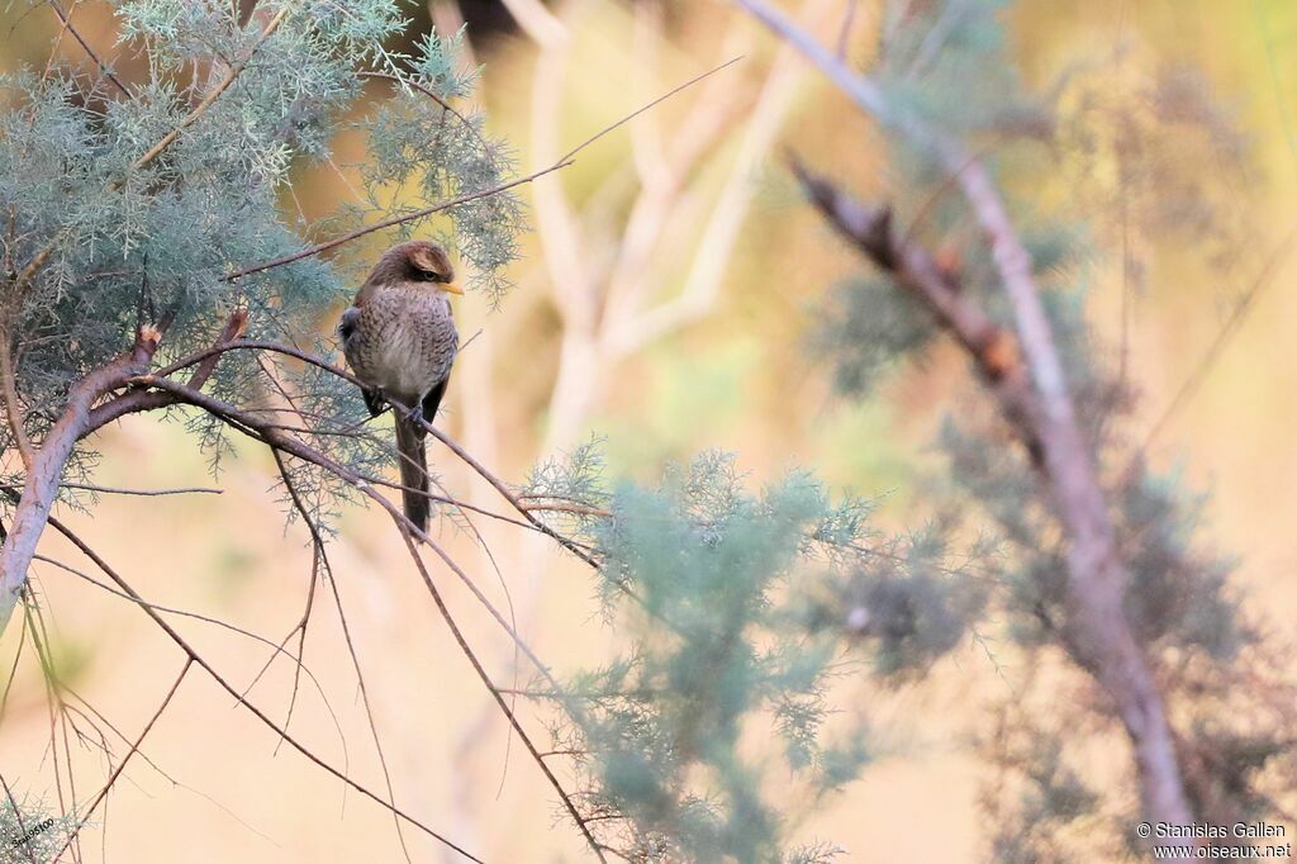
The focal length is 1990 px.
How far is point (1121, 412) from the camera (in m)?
1.215
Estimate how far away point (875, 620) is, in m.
1.201
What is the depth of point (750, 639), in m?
1.028
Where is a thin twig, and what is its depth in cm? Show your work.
Position in the image: (465, 198)
Opposite edges: (227, 279), (741, 57)
Size in pixels = √((741 − 227)² + (279 − 57)²) = 560 px
Physical size ≈ 29.1 cm
Depth = focal length × physical size ÷ size in pixels = 1990 × 29.1 ÷ 560 = 103.4 cm
